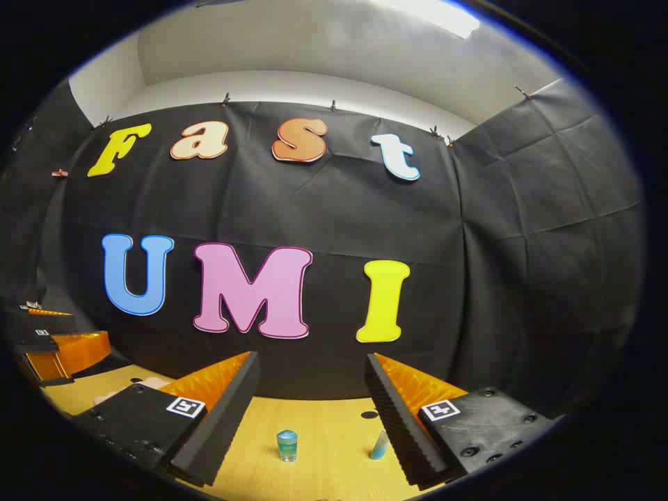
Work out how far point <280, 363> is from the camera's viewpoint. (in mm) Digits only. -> 607
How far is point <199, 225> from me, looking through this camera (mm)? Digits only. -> 600
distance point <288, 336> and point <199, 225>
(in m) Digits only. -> 0.484
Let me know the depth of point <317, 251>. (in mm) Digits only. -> 670
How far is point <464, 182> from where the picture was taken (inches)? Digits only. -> 34.8
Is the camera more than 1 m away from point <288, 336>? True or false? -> false
